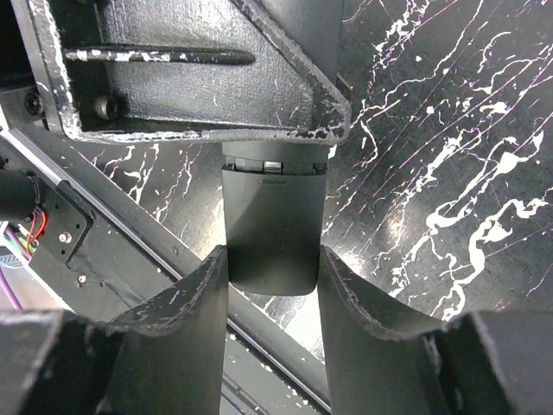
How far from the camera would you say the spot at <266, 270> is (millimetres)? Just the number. 137
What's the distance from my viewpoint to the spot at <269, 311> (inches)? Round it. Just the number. 14
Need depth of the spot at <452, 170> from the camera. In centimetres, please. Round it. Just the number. 30
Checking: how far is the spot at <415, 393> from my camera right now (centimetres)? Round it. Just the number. 4
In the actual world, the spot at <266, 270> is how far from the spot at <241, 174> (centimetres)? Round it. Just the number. 4
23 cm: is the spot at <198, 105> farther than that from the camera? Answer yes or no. No
